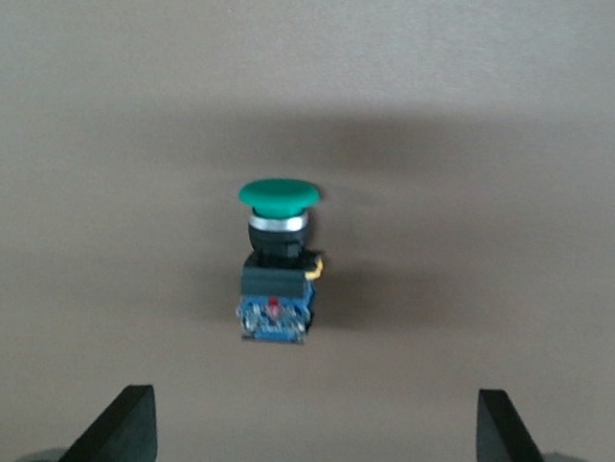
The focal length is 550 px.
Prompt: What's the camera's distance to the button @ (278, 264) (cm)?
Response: Approximately 26.9 cm.

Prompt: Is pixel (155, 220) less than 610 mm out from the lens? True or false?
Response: true

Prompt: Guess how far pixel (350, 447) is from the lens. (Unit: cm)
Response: Estimated at 31.9 cm.

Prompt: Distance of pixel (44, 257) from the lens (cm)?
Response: Pixel (44, 257) sits about 31.4 cm away.

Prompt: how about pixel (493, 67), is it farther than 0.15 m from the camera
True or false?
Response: true

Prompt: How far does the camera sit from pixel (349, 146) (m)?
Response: It's about 0.273 m away.

